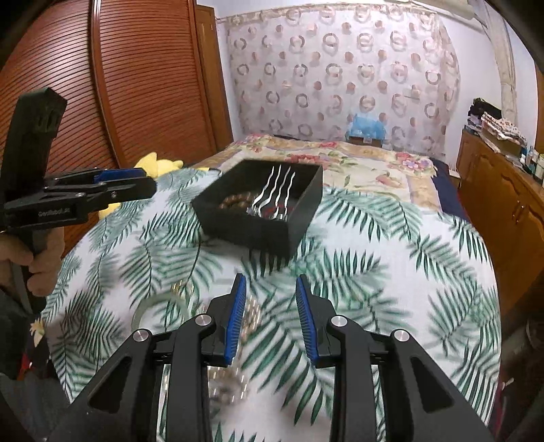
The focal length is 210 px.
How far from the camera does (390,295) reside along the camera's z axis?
0.173 metres

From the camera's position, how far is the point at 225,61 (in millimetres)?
1743

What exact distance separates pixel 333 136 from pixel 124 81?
6.060ft

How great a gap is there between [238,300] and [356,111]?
2.086 meters

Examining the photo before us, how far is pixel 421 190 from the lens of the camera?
0.806m

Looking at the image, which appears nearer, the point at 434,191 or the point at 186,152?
the point at 434,191

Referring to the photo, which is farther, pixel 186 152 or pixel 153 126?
pixel 186 152

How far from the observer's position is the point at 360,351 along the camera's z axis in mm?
60

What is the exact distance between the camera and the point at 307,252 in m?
0.232

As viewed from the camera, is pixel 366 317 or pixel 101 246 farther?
pixel 101 246

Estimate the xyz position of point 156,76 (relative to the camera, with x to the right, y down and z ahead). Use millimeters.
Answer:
(-629, -835, 786)

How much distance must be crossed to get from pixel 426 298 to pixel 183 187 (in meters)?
0.445

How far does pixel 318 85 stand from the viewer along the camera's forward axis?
5.286ft

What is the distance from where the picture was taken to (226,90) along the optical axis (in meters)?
1.989

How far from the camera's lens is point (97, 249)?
0.285m

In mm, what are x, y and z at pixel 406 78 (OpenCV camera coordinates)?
(1186, -1322, 1176)

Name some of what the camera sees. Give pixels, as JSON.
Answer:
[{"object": "pale bead strand", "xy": [252, 317]}]

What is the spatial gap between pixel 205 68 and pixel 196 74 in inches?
3.72
